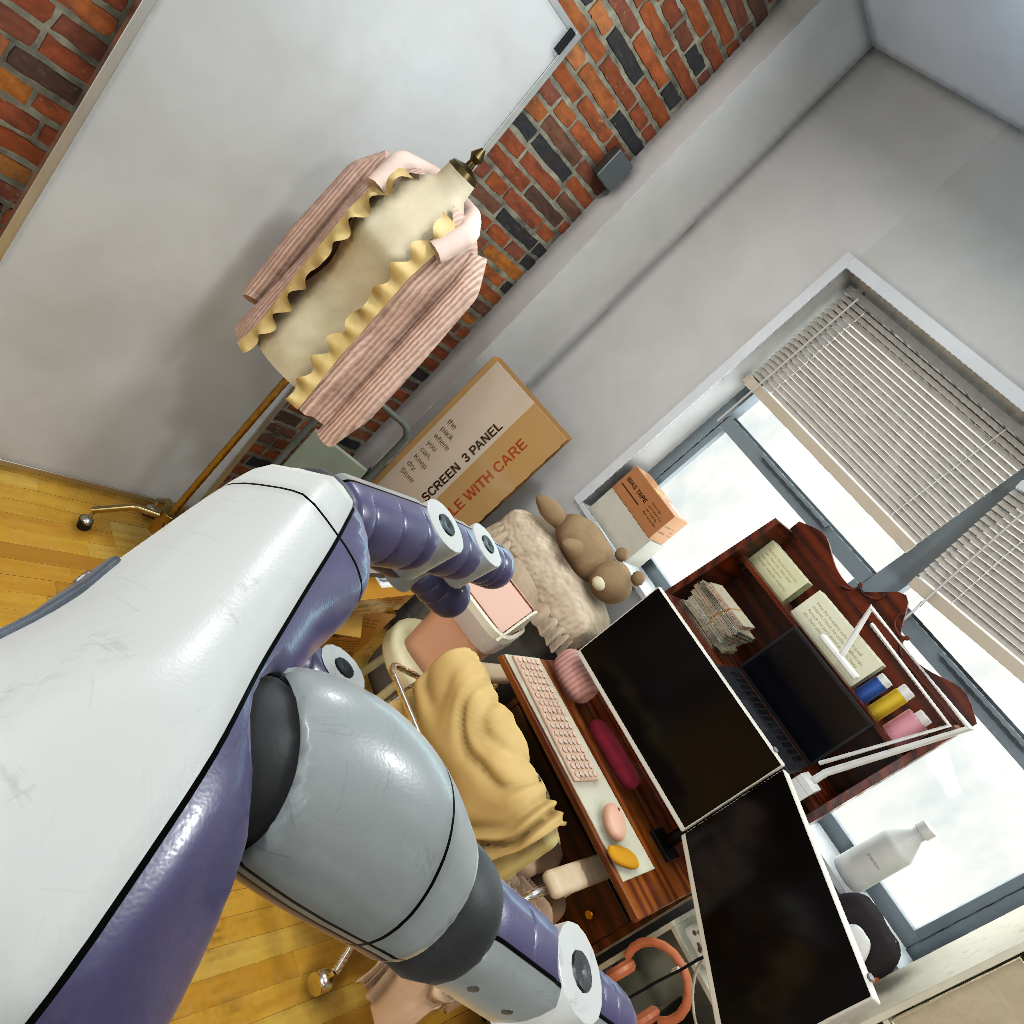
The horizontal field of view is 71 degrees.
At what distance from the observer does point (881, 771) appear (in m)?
1.740

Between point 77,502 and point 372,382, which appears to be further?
point 77,502

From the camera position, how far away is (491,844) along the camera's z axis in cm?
149.5

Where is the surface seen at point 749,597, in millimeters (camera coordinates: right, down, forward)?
(734, 264, 2224)

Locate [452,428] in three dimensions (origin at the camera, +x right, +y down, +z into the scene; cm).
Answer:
(-21.8, -30.7, 264.1)

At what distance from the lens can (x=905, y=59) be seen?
2333 mm

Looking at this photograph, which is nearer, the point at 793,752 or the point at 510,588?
the point at 793,752

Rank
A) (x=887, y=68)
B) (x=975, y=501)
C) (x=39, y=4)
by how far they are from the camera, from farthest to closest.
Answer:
(x=887, y=68) > (x=975, y=501) > (x=39, y=4)

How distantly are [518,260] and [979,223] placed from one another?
143.5cm

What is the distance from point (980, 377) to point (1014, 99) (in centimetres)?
79.4

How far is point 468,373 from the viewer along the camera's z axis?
107.73 inches

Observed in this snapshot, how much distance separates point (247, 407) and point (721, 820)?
74.18 inches

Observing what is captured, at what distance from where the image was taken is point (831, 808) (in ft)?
5.743

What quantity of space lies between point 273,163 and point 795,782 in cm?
207.0

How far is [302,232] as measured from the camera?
1.900 meters

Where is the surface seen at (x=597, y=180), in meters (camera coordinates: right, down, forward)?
(0.296, -1.147, 2.490)

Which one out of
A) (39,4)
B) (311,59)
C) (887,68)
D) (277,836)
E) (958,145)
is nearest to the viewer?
(277,836)

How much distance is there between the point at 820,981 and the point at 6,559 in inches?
83.00

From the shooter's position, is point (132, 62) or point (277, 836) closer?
point (277, 836)

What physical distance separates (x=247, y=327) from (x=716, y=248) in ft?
5.434

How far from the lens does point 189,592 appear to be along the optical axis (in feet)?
0.308

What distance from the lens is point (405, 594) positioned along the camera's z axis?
213.4 centimetres

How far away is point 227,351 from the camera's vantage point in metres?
2.222
